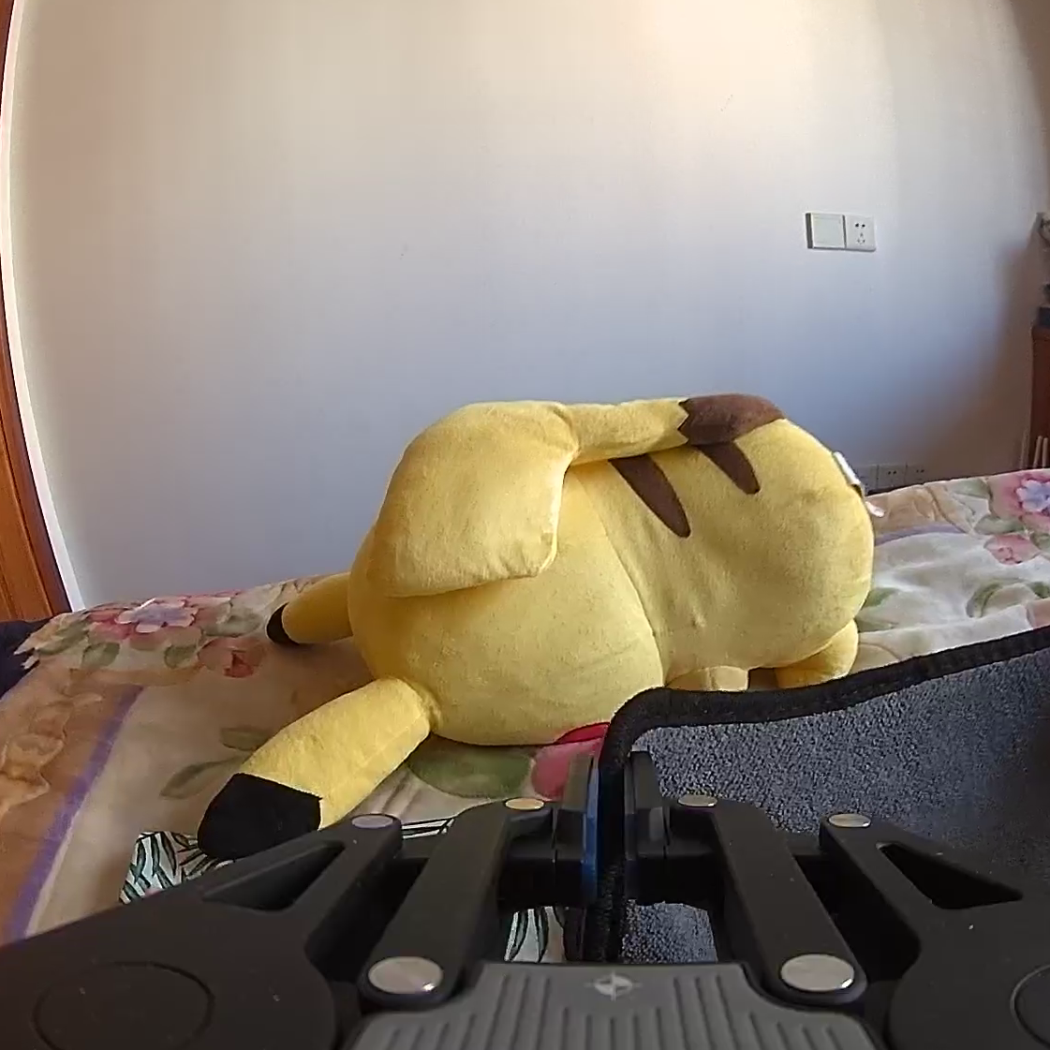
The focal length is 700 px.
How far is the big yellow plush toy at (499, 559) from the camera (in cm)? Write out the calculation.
Physical size ≈ 22.6 cm
Opposite edges: (455, 412), (553, 740)
Apparent size = √((553 - 455)² + (740 - 412)²) = 342 px
Depth = focal length × physical size / apparent size = 700 × 22.6 / 342 = 46.3 cm
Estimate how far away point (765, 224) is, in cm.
132.1
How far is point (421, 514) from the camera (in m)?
0.396
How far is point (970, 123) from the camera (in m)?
1.248
